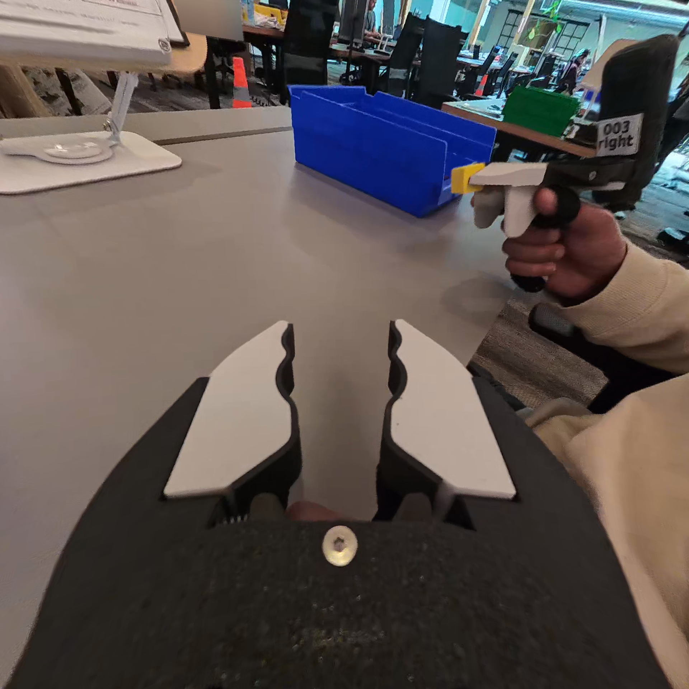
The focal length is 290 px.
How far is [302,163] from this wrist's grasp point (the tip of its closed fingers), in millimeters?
495

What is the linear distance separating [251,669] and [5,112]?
1936mm

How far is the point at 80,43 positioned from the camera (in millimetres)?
276

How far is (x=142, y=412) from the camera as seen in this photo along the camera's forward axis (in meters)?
0.18

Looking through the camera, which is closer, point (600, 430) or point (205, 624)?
point (205, 624)

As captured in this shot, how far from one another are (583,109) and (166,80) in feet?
15.90

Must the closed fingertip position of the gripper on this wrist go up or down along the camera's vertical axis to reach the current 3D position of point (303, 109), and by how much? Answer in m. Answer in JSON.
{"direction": "up", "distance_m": 0.356}

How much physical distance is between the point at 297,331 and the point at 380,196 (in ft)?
1.06

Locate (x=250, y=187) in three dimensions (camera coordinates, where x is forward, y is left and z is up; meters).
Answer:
(0.424, 0.138, 0.230)

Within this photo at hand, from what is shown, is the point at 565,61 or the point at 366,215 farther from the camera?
the point at 565,61

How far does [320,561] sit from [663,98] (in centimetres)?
40.0

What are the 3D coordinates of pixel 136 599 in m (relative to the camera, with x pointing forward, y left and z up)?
(0.043, 0.031, -0.038)

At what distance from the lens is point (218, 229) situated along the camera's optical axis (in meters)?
0.34

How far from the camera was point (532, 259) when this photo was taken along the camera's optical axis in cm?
29.5

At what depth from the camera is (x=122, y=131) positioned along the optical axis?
0.47 m

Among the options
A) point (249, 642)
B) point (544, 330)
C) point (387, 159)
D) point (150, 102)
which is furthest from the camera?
point (150, 102)

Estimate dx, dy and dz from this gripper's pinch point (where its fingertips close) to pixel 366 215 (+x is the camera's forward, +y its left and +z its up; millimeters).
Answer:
(278, -34, 178)

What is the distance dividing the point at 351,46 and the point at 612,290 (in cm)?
377.7

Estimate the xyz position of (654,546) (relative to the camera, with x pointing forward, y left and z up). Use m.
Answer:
(0.189, -0.202, -0.132)

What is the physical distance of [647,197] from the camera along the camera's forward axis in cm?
362.9

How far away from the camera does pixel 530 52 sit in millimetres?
4937

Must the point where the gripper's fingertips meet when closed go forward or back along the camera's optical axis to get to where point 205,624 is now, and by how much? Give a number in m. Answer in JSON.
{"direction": "back", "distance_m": 0.103}

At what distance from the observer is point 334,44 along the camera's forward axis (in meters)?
2.90

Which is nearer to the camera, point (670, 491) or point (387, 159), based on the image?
point (670, 491)

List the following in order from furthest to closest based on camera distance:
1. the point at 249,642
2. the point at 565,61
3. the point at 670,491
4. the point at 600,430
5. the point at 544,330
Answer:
1. the point at 565,61
2. the point at 544,330
3. the point at 600,430
4. the point at 670,491
5. the point at 249,642

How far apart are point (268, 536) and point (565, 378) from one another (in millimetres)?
1611

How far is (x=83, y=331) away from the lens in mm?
215
